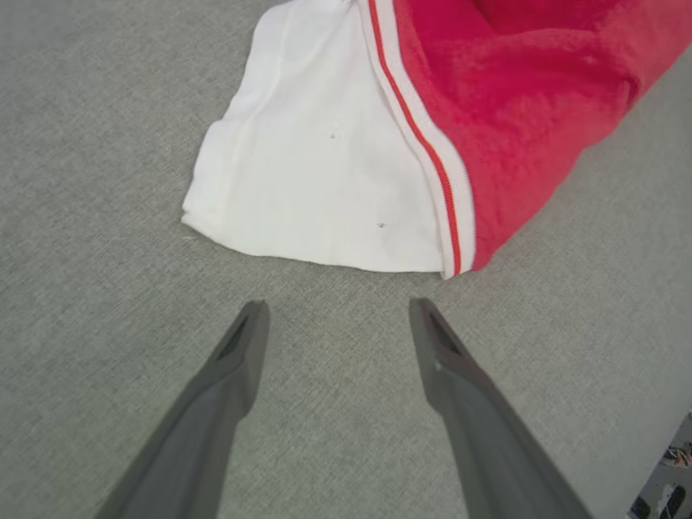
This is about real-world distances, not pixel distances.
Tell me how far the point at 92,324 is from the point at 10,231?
0.180 feet

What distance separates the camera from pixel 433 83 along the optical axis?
0.580 feet

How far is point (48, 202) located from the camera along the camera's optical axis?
0.151m

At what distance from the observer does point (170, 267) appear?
0.155m

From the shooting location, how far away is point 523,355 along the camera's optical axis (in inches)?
7.37

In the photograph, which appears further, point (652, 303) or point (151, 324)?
point (652, 303)

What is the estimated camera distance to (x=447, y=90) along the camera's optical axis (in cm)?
17.7

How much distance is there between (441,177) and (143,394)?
16.1 centimetres

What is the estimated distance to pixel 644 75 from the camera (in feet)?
0.546

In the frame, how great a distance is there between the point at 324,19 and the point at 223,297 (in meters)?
0.149

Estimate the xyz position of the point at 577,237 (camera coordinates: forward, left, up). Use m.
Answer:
(0.206, -0.134, 0.013)

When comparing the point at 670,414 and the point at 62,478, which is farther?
the point at 670,414

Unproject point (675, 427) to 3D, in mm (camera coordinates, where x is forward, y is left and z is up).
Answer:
(209, -199, -102)

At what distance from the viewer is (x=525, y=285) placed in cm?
19.3

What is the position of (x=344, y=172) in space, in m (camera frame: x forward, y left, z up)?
(0.172, 0.001, 0.042)

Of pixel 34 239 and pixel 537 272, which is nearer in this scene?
pixel 34 239

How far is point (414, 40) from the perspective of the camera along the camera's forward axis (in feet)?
0.579

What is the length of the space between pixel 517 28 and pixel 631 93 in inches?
2.66

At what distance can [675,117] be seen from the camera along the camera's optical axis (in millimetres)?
245

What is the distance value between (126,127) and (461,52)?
167mm

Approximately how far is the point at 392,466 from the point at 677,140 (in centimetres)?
28.9
